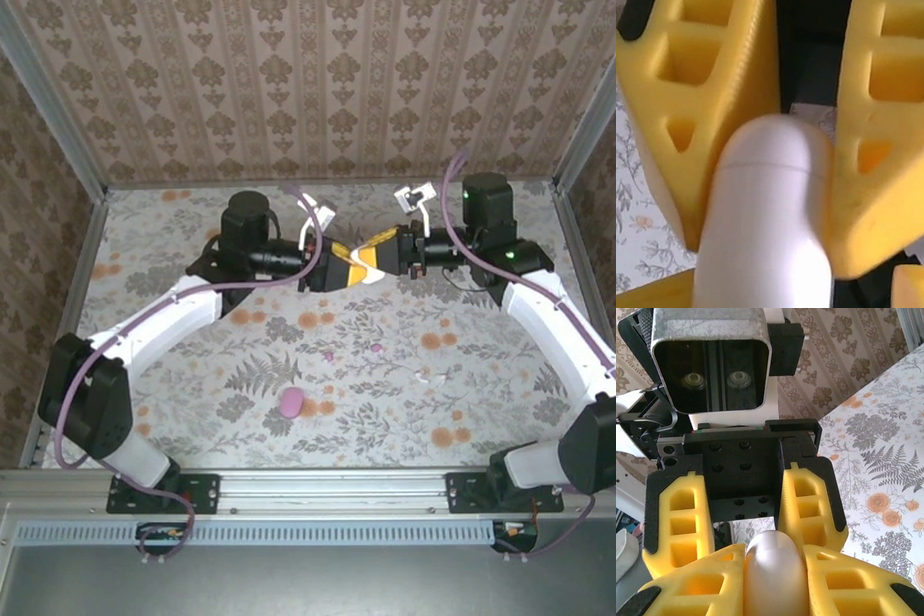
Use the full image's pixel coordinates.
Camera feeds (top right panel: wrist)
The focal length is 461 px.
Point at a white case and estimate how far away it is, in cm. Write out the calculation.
Position in the image: (763, 261)
Edges: (699, 248), (827, 257)
Span in pixels = sqrt((827 - 699)**2 + (257 - 248)**2) = 128 px
Physical span ~ 1.9 cm
Distance from the camera = focal length * physical span / span in pixels = 461 * 1.9 / 128 = 6.8 cm
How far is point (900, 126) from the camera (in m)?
0.07
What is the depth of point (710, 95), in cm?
7.7
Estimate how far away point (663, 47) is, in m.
0.08
